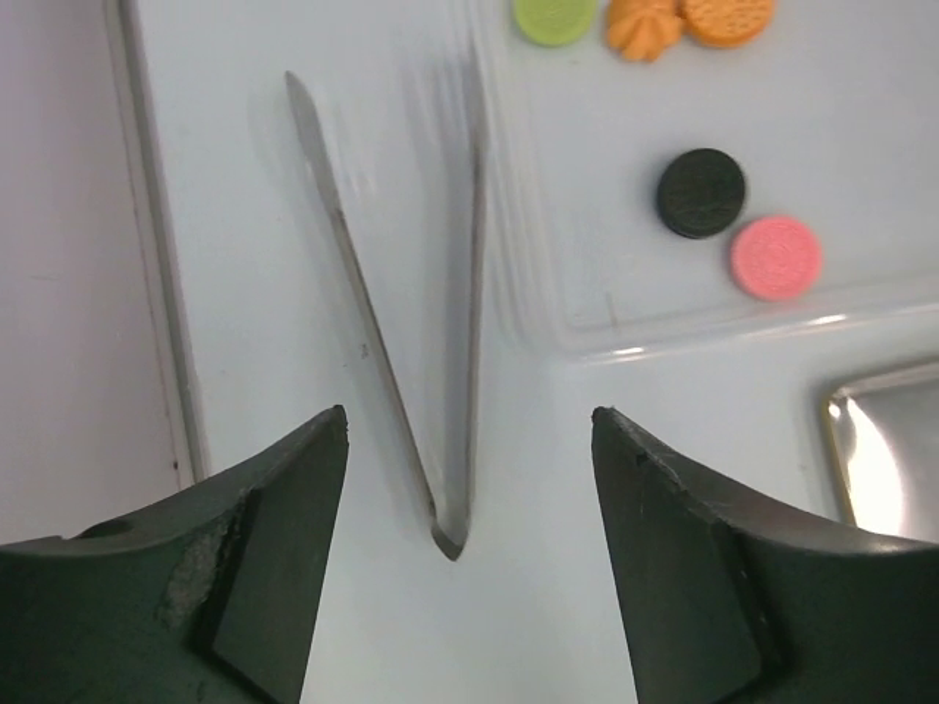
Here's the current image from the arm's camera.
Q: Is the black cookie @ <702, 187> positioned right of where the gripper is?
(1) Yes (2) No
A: (1) Yes
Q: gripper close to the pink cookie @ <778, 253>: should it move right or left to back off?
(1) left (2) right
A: (1) left
